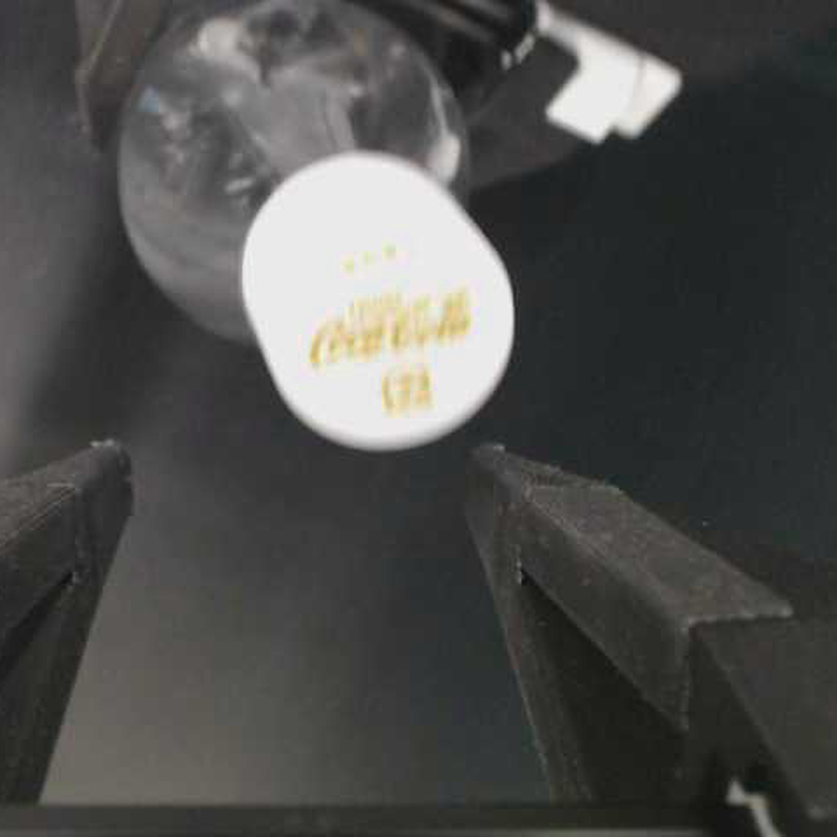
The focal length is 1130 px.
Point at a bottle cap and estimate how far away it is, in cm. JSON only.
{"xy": [377, 302], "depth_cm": 14.4}
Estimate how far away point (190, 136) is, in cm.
20.9
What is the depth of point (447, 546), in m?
0.39
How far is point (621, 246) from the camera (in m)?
0.36
